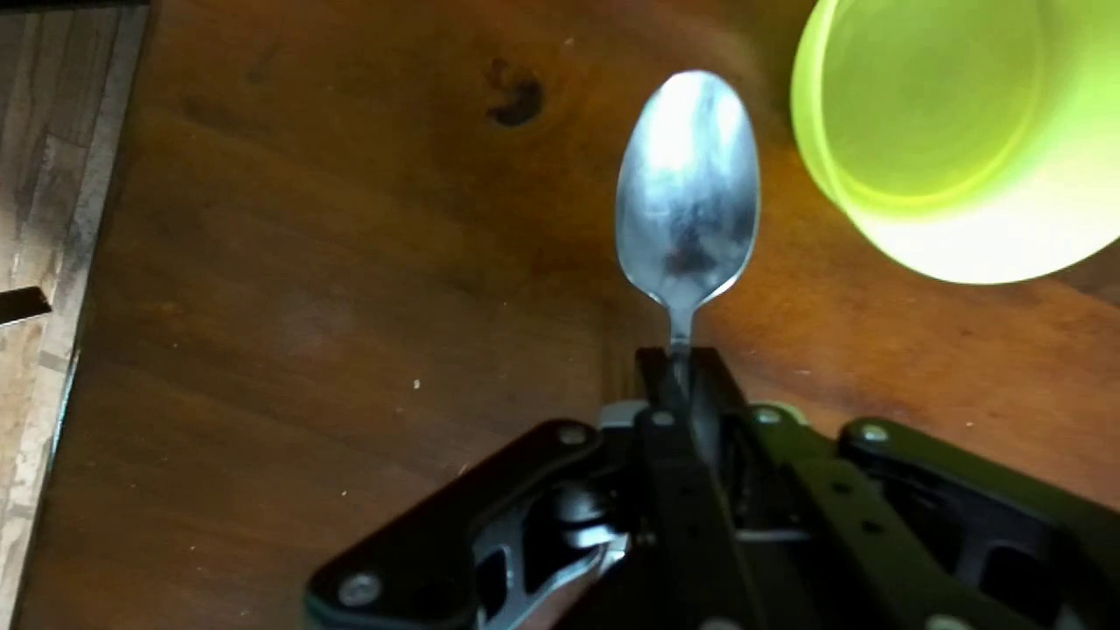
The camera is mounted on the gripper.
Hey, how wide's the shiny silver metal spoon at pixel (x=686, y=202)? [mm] Roughly 35 mm.
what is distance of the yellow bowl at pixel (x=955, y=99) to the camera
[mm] Roughly 223 mm.
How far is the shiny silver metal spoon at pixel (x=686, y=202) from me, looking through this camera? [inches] Roughly 6.2 in.
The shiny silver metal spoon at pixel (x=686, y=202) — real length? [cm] Roughly 6.9 cm.
